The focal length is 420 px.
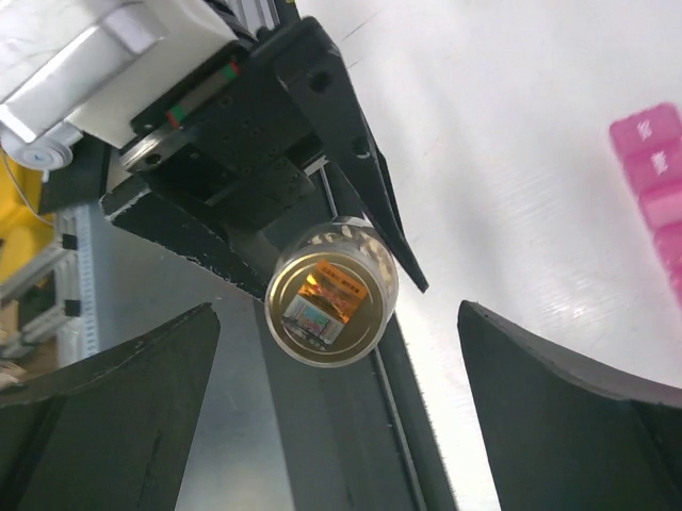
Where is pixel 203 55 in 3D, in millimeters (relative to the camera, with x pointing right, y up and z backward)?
(-46, 68, -136)

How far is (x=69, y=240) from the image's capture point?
731 mm

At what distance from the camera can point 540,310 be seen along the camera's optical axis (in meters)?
0.33

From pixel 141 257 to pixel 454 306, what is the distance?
1.576ft

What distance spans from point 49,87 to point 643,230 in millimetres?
352

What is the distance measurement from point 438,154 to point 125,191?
1.023 ft

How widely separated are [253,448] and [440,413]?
22.0cm

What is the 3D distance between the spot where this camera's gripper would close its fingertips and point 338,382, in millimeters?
281

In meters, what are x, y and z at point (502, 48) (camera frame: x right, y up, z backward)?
(0.147, 0.195, -0.377)

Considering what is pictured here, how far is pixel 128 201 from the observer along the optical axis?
0.14 meters

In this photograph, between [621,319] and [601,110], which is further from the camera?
[601,110]

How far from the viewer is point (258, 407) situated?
45.8 cm

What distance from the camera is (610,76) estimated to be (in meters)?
0.33

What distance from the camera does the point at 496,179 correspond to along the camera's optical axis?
14.25 inches

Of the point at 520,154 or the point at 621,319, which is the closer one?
the point at 621,319

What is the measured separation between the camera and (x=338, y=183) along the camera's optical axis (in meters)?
0.45

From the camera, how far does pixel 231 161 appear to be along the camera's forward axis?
16.9cm

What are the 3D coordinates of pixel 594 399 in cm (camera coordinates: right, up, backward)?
(4.3, -2.4, -7.0)

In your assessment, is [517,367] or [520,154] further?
[520,154]

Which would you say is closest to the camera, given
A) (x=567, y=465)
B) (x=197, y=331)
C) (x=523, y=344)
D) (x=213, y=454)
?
(x=567, y=465)

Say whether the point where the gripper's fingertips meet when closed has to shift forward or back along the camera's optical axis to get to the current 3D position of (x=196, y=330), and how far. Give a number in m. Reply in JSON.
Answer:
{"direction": "back", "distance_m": 0.024}

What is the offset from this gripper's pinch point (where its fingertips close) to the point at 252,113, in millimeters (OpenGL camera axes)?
(-32, 72, -4)

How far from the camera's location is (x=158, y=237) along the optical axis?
0.513 ft

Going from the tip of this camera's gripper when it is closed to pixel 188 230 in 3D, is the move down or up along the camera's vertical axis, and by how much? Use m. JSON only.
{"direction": "up", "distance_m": 0.029}

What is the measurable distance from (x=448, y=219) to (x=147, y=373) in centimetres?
32.5

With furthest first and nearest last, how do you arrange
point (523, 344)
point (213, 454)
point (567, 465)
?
1. point (213, 454)
2. point (523, 344)
3. point (567, 465)

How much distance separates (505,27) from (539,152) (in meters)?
0.13
